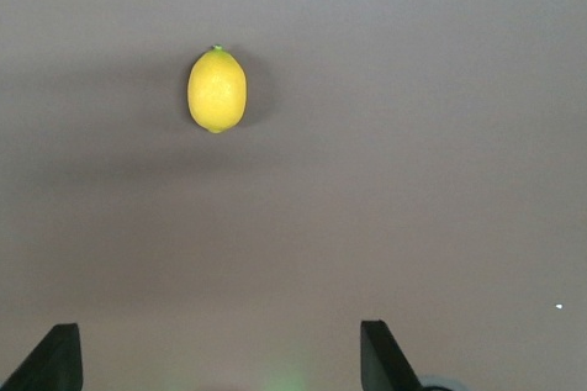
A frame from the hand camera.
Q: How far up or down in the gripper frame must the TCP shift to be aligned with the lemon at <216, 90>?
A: Up 8.7 cm.
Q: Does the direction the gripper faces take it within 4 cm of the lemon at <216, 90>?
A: No.
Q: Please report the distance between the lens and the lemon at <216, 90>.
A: Approx. 48.0 cm.
